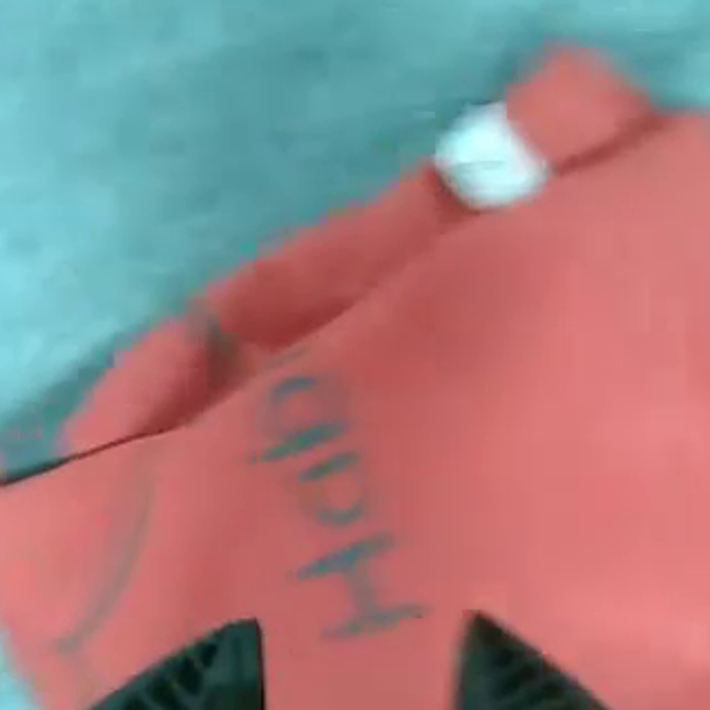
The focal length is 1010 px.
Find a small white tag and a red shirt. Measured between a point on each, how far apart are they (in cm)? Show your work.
Small white tag: at (490, 157), depth: about 16.3 cm
Red shirt: at (617, 452), depth: about 17.5 cm
Offset in the image plane: about 5.3 cm
Depth offset = 17.5 - 16.3 = 1.2 cm
Total distance = sqrt(offset in the image plane^2 + depth offset^2) = sqrt(5.3^2 + 1.2^2) = 5.4 cm
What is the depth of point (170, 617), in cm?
18.7
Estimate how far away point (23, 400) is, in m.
0.183
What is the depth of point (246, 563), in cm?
18.3
